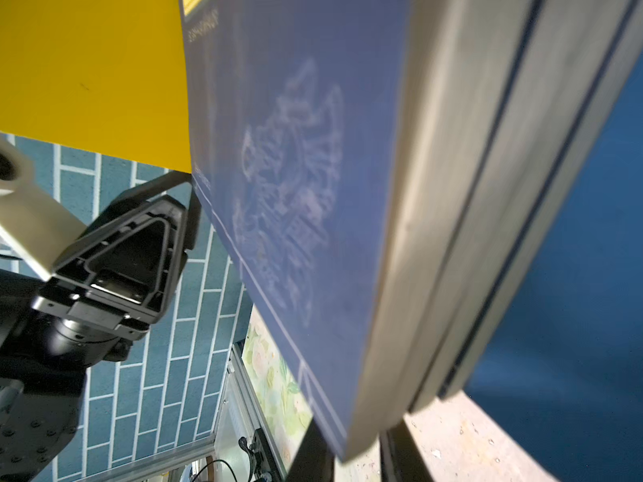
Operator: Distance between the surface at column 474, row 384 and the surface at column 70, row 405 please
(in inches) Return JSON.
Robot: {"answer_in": 12.1}
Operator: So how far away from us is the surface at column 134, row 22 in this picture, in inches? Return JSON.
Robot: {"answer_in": 6.1}
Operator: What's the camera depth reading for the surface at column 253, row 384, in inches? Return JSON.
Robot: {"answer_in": 21.6}
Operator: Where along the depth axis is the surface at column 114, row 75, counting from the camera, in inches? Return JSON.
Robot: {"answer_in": 6.2}
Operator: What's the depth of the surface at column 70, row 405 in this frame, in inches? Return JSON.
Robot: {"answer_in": 9.3}
